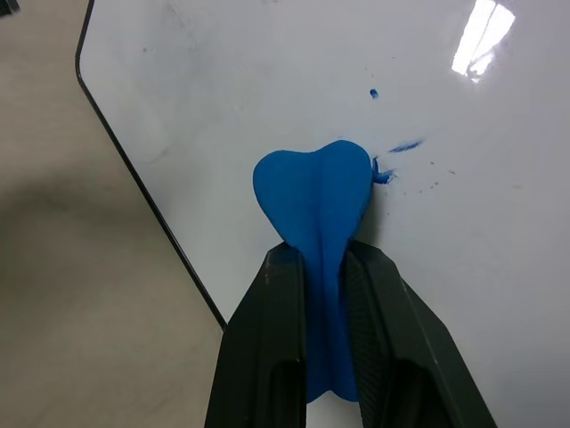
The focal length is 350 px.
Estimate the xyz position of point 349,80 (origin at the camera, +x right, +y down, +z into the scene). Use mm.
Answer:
(22, -42, 109)

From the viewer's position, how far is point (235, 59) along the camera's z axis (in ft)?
0.443

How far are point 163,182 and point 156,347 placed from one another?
3.04 inches

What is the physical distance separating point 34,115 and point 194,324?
6.02 inches

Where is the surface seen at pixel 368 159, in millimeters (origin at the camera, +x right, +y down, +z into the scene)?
(23, -14, 93)

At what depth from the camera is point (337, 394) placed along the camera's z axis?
0.298 feet

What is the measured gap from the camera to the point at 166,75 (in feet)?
0.529

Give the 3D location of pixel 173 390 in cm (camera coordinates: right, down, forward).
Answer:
(-4.5, 7.4, 14.7)

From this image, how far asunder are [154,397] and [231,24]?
0.153 m

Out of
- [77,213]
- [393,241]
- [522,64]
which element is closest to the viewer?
[522,64]

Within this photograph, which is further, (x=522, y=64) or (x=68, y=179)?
(x=68, y=179)

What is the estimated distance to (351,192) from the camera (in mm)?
92

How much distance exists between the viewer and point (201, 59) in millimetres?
146

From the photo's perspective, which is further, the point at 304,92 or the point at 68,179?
the point at 68,179

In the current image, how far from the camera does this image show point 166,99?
164mm

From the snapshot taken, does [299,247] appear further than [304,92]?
No

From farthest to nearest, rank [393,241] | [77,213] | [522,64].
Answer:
[77,213] > [393,241] > [522,64]

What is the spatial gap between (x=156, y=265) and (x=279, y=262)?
10.8 centimetres

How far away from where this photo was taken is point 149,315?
159 millimetres

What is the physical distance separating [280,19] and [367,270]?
9.4cm

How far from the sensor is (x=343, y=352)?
0.288 feet

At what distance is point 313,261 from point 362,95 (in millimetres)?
55

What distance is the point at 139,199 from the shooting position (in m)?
0.185
